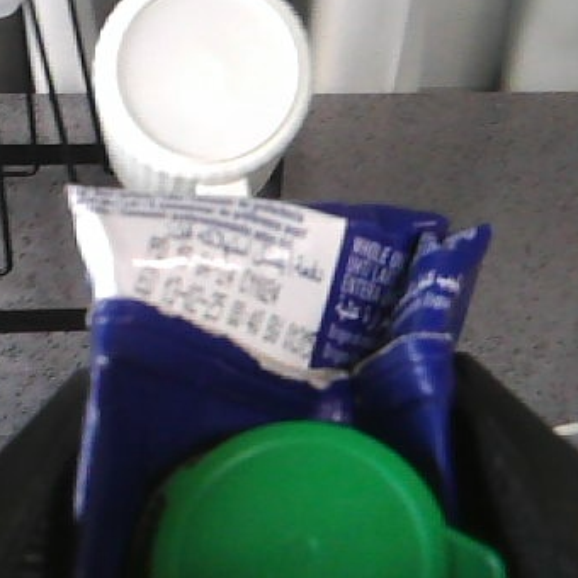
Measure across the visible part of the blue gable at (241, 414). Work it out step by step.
Real size: about 4.0 cm
Edge pixels: (88, 416), (448, 412)
Size in the image = sqrt((448 - 88)^2 + (416 - 412)^2) = 360 px
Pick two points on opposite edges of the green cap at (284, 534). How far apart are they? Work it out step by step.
Real size: about 3.2 cm
Edge pixels: (148, 534), (466, 534)
Size in the image = 466 - 148 = 318 px
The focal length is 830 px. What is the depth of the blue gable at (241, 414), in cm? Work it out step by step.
Depth = focal length * real size / size in the image = 830 * 4.0 / 360 = 9.2 cm
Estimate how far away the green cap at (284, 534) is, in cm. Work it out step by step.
Depth = focal length * real size / size in the image = 830 * 3.2 / 318 = 8.4 cm
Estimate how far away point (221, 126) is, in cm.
27.9
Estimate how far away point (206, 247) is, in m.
0.10
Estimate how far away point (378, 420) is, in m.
0.10
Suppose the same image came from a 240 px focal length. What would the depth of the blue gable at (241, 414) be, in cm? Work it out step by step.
Depth = focal length * real size / size in the image = 240 * 4.0 / 360 = 2.7 cm
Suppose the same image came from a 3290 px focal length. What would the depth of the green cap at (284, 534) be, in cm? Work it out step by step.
Depth = focal length * real size / size in the image = 3290 * 3.2 / 318 = 33.1 cm
